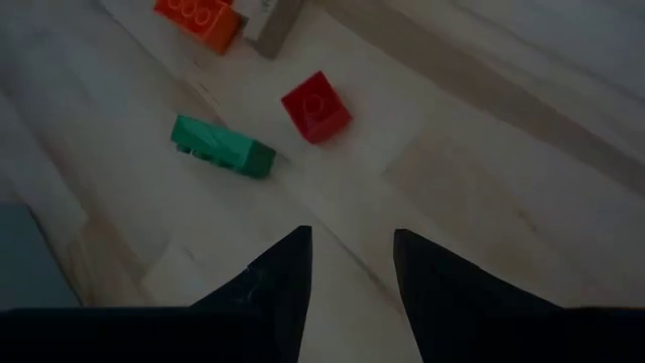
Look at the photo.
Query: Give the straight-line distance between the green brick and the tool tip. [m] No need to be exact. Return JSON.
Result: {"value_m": 0.13}
